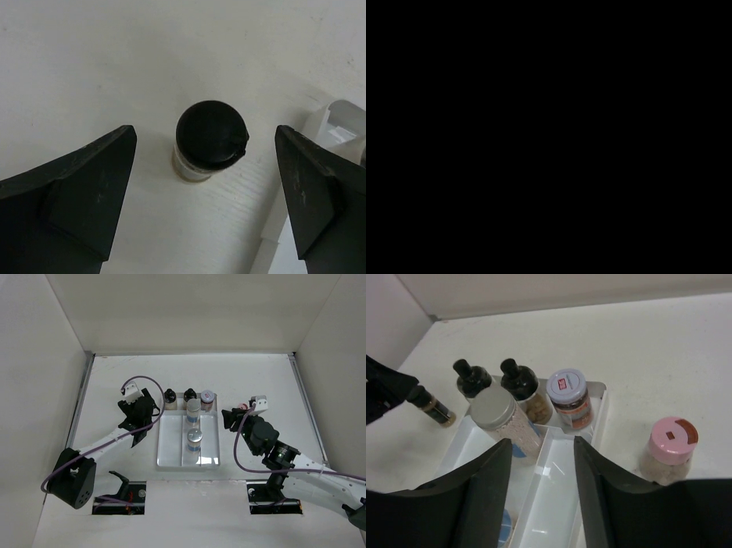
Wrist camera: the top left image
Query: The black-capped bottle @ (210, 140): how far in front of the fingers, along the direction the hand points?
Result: approx. 0.8 cm
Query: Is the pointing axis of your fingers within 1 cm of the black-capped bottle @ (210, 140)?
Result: no
